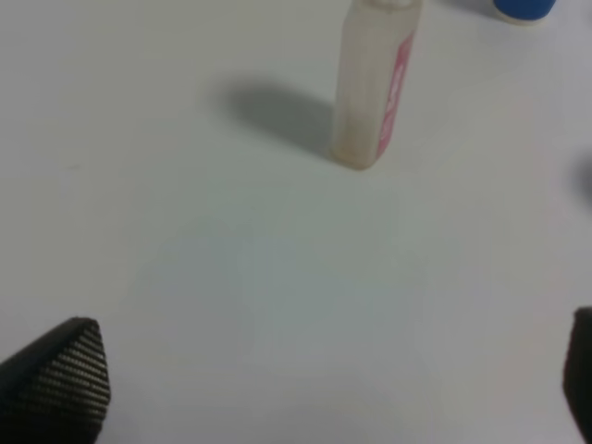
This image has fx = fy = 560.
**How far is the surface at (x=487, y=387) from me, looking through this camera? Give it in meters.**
Approx. 0.273 meters

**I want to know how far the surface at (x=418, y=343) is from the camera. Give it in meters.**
Approx. 0.287 meters

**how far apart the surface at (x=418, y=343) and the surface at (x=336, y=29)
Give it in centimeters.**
Approx. 28.7 centimeters

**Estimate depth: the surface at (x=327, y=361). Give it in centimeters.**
Approx. 27.9 centimeters

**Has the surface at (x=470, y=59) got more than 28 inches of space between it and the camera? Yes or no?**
No

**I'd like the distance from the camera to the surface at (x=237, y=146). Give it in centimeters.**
Approx. 37.7 centimeters

